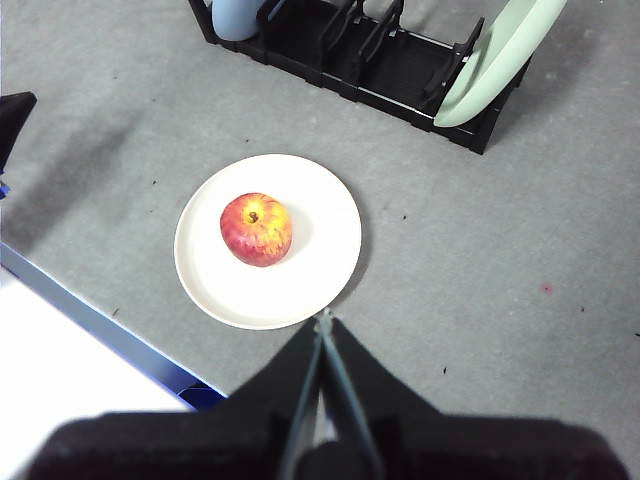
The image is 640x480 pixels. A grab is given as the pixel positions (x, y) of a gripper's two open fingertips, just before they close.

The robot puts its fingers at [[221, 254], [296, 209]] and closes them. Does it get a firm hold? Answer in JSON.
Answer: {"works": true}

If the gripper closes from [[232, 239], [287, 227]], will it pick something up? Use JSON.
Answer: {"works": false, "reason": "too_narrow"}

